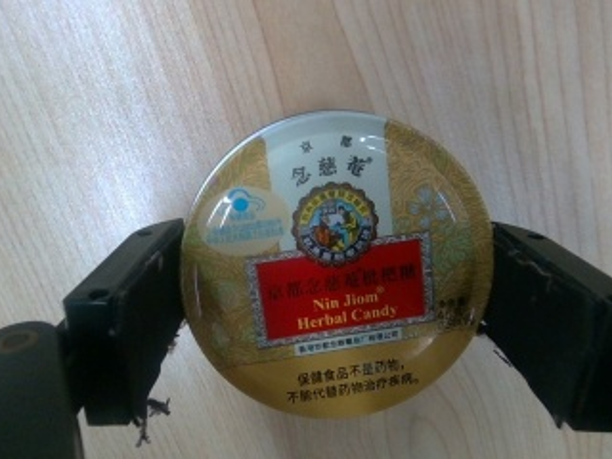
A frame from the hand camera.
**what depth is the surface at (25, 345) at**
61 millimeters

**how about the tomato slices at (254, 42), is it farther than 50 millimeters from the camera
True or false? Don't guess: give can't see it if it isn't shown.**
can't see it

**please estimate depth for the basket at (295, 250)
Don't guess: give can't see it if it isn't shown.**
can't see it

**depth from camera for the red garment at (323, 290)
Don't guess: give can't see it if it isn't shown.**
can't see it

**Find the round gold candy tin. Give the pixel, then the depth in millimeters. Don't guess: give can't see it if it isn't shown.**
(339, 261), 82 millimeters

